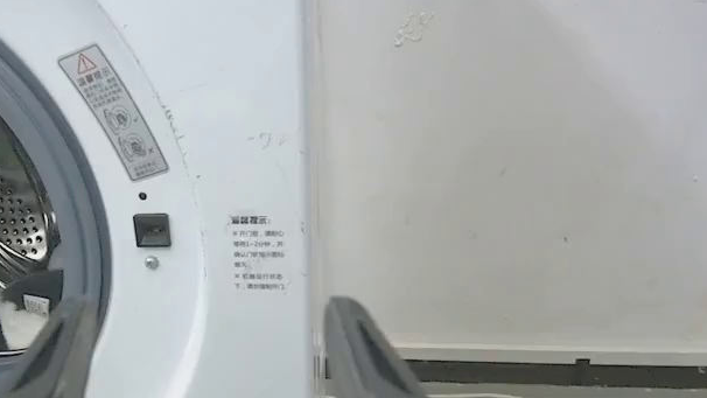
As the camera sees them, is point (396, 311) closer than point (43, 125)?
No

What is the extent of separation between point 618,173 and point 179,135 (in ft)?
2.314

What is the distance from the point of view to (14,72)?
1.086 feet

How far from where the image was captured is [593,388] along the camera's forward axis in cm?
93.6

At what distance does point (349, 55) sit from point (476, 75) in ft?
0.531

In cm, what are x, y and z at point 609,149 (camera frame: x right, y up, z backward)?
(31.7, 5.4, -87.2)

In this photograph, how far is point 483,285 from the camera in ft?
2.988

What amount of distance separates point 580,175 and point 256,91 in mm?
656

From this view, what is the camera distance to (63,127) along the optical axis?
1.129 ft

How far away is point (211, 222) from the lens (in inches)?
13.21

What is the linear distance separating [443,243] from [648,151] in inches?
10.45

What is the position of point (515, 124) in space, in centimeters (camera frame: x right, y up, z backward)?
(19.9, 9.0, -85.9)

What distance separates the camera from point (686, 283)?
3.026 feet

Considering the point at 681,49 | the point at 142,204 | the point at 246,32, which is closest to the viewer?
the point at 246,32

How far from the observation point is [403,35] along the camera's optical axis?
826mm

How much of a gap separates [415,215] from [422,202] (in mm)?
20

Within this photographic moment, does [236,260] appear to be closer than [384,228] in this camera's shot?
Yes

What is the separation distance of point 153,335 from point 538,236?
2.131ft

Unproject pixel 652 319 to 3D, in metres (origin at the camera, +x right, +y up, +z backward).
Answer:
(0.419, -0.179, -0.933)

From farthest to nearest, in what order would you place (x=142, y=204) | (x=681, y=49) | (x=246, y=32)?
(x=681, y=49)
(x=142, y=204)
(x=246, y=32)

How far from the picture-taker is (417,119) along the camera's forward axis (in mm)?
851

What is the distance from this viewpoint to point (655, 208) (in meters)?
0.895

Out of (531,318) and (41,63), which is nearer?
(41,63)
